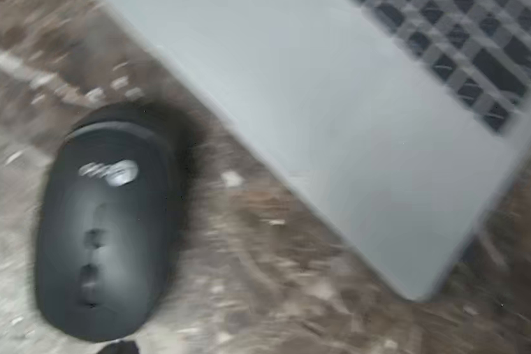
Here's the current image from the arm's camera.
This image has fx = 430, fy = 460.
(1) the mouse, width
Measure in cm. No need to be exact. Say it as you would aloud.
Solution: Six centimetres
